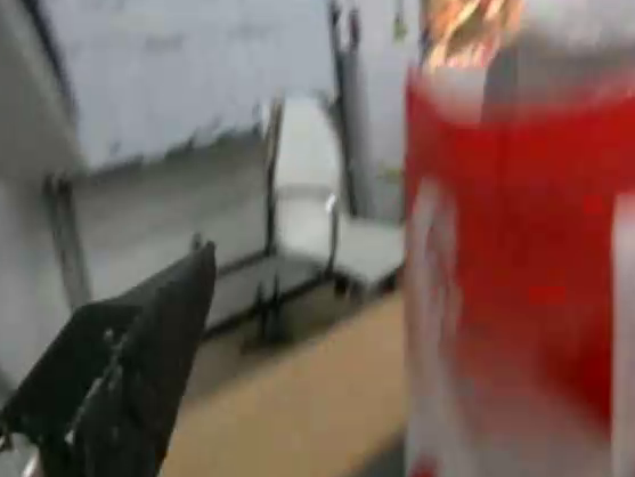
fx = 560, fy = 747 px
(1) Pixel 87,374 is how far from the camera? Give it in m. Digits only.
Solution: 0.09
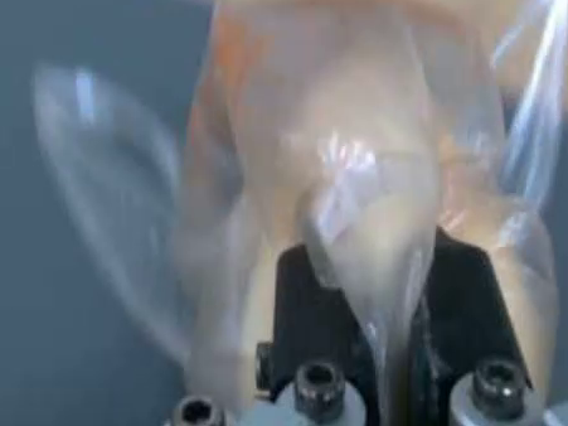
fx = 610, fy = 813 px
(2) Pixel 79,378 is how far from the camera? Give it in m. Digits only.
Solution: 0.16
